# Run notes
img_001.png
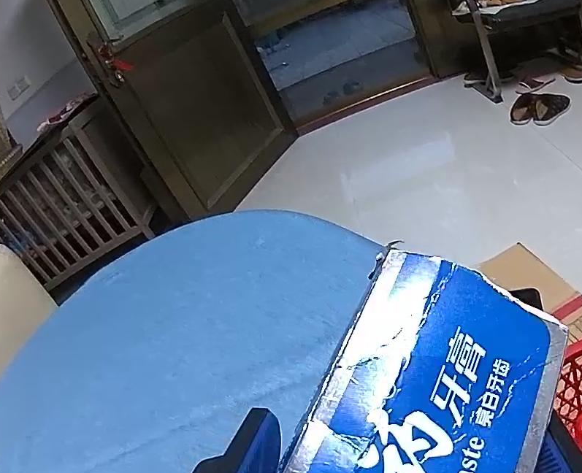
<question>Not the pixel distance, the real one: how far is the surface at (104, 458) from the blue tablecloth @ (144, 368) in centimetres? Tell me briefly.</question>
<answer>~12.7 centimetres</answer>
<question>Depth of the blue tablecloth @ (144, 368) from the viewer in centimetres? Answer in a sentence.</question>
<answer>That's 52.6 centimetres.</answer>
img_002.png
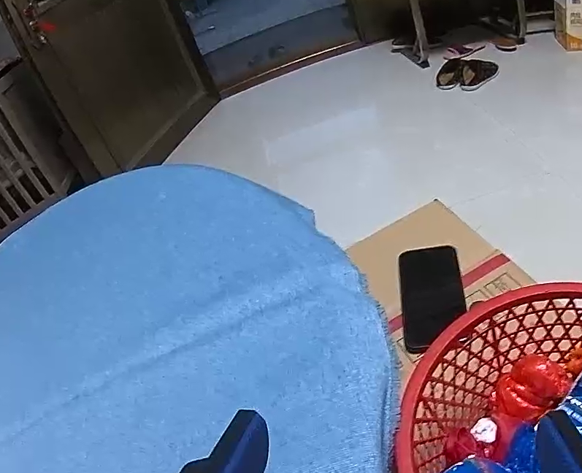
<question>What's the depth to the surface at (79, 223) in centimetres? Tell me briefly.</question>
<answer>Maybe 64.0 centimetres.</answer>
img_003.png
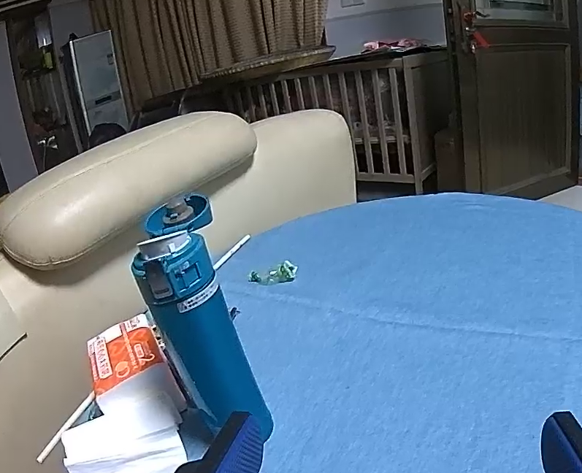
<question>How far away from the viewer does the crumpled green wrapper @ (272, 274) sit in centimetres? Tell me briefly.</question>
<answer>70.9 centimetres.</answer>
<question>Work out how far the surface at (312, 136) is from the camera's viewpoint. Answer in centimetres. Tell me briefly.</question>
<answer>Estimated at 106.3 centimetres.</answer>
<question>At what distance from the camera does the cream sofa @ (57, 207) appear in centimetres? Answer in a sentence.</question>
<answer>The depth is 55.5 centimetres.</answer>
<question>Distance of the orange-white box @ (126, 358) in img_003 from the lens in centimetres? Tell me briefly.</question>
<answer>About 43.9 centimetres.</answer>
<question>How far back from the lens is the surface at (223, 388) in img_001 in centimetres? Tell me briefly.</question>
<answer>Looks like 42.8 centimetres.</answer>
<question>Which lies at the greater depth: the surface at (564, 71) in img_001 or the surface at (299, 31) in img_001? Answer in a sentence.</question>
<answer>The surface at (299, 31) in img_001 is further away.</answer>
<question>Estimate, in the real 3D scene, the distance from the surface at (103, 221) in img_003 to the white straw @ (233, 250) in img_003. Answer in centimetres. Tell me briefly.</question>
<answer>28.3 centimetres</answer>
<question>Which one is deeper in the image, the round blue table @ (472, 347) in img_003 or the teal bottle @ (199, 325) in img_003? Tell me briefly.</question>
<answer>the round blue table</answer>
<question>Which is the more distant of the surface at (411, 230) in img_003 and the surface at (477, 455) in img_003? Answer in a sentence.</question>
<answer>The surface at (411, 230) in img_003 is farther.</answer>
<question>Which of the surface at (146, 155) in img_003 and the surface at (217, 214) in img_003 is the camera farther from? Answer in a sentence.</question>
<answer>The surface at (217, 214) in img_003, it's more distant.</answer>
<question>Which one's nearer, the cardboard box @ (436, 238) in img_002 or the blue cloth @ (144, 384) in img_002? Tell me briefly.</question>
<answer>The blue cloth, by the look of it.</answer>
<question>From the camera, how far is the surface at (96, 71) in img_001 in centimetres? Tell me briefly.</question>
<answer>Depth: 173.7 centimetres.</answer>
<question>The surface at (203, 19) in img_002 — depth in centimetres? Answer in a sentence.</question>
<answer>It's roughly 256.4 centimetres from the lens.</answer>
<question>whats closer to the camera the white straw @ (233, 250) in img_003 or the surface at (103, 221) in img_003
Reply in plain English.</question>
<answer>The surface at (103, 221) in img_003, by the look of it.</answer>
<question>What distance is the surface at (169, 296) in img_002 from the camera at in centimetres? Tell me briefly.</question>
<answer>41.9 centimetres or so.</answer>
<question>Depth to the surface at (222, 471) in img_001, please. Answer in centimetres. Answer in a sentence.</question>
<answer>It's 8.3 centimetres away.</answer>
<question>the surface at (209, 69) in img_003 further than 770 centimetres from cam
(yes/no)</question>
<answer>No</answer>
